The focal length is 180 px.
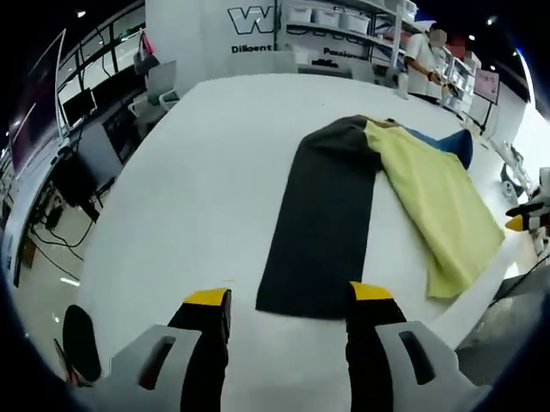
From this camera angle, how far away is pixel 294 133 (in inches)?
12.59

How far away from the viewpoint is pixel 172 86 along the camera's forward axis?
4.403 feet

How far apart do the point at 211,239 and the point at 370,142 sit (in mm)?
299

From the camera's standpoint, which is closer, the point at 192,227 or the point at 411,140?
the point at 192,227

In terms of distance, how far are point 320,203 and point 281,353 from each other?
0.162 m

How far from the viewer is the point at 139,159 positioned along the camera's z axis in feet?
0.931

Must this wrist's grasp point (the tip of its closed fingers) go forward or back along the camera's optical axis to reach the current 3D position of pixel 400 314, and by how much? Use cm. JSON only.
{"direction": "back", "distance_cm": 6.5}

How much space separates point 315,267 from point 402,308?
0.337 feet

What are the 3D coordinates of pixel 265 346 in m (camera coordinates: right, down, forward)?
(-0.011, 0.114, 0.115)

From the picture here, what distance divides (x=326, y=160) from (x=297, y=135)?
93 mm

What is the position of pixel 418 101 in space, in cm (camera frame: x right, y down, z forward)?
(95.7, -71.3, 81.6)

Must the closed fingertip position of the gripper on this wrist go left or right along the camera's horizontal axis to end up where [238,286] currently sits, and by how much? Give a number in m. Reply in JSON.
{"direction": "left", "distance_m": 0.034}

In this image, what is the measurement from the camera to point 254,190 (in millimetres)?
224

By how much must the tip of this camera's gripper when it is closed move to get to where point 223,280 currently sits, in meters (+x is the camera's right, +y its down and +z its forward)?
(-0.048, 0.018, 0.027)

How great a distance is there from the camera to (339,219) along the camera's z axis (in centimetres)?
19.5

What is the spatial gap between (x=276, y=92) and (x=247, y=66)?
61.9cm

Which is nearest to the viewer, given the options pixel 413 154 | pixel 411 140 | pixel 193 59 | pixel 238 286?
pixel 238 286

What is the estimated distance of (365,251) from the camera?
170mm

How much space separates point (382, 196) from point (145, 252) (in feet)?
1.003

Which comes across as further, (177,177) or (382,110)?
(382,110)

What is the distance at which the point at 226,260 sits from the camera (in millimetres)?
164

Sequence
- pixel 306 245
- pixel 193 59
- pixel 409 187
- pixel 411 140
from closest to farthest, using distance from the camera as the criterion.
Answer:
pixel 306 245 < pixel 409 187 < pixel 411 140 < pixel 193 59

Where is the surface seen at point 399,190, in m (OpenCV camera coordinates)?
(0.172, -0.022, 0.220)

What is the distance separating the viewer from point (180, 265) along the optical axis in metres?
0.158

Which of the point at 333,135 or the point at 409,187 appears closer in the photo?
the point at 409,187

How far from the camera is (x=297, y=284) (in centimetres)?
15.0

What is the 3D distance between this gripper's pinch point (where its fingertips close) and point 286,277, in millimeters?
34
